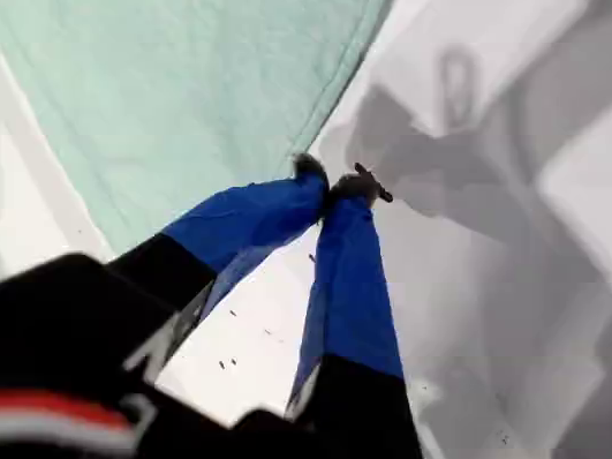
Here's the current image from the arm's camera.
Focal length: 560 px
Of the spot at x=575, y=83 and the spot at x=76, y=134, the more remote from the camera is the spot at x=76, y=134.
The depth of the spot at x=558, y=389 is 0.161 m.
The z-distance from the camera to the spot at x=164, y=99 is 0.236 m.
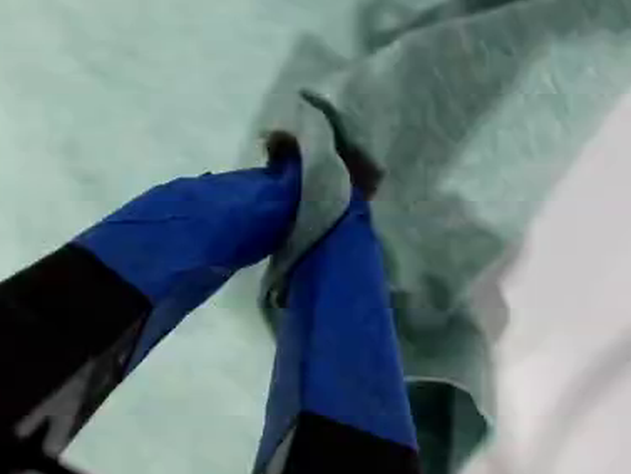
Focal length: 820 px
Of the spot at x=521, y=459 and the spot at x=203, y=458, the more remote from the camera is the spot at x=203, y=458.
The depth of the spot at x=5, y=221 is 0.294 m.
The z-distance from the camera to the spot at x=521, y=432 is 0.228 m.
